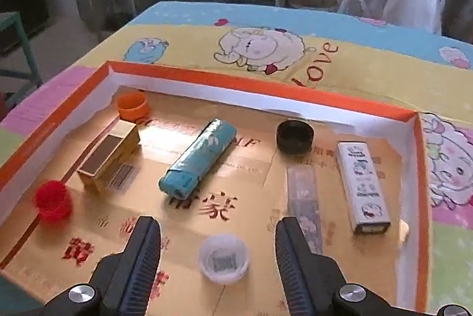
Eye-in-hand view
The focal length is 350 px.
Query: After mirroring the image left-to-right, which would appear higher, the orange cap at pixel column 132, row 106 or the gold matchbox?
Result: the orange cap
Query: To get the white cap at pixel column 223, row 258 sliding away from the black cap at pixel column 295, row 137, which side of it do I hit, right or left, camera view?
Result: right
Query: Which direction, right or left as seen in the image, should the orange cap at pixel column 132, row 106 be nudged to get it closer to the shallow orange-rimmed box lid?
Result: right
Query: After img = np.flipud(img), which side of the shallow orange-rimmed box lid is the teal lighter on, right or left?
Result: left
Query: If this image loads line by line from the top down, which of the teal lighter or the orange cap at pixel column 132, row 106 appears on screen first?
Result: the orange cap
Query: True or false: from the camera, it is false that the red bottle cap at pixel column 52, row 200 is right of the white cap at pixel column 223, row 258?
Result: true
